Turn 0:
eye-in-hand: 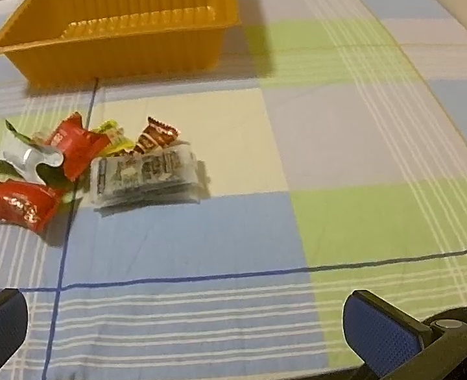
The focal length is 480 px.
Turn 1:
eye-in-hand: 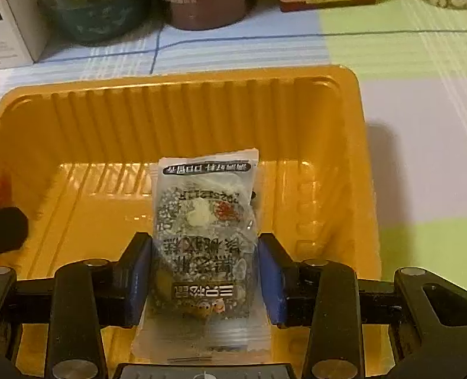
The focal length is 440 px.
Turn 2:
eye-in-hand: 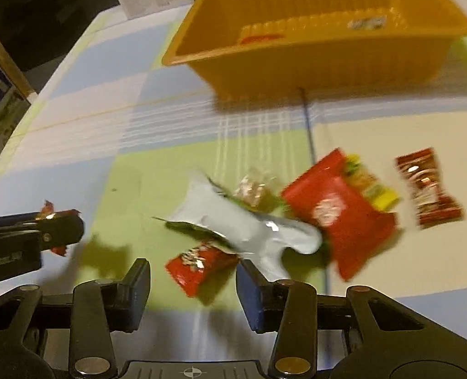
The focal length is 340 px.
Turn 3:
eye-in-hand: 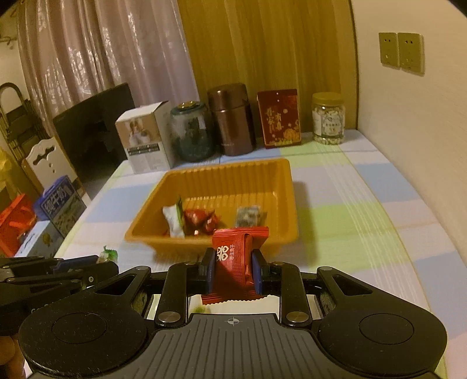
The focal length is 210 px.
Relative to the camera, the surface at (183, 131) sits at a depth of 56 cm.
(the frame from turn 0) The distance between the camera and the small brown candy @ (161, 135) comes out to 41 cm.
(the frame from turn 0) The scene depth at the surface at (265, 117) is 45 cm.
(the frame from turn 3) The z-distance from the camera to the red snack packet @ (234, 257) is 13 cm.
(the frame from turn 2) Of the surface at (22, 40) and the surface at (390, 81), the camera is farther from the surface at (22, 40).
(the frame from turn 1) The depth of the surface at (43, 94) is 31 cm.
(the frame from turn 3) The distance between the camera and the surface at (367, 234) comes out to 32 cm.
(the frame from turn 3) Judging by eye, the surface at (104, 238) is 43 cm from the camera.
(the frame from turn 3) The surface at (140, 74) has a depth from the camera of 126 cm.
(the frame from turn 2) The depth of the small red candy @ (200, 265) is 20 cm.
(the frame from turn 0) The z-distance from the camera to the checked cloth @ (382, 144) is 41 cm.
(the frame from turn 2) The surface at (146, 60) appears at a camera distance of 42 cm.
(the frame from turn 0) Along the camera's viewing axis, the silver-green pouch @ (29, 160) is 39 cm out.
